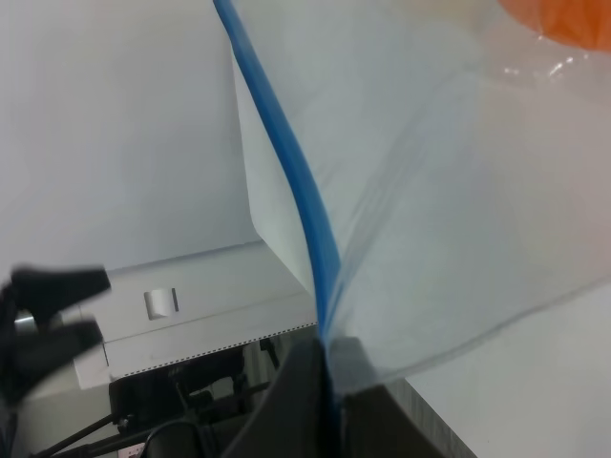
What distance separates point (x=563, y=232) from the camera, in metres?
0.27
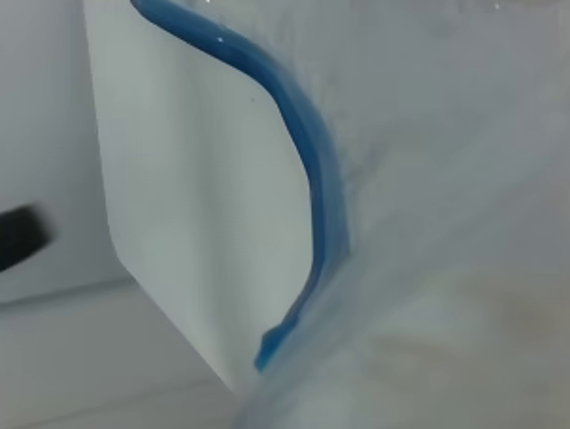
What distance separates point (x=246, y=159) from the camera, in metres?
0.53
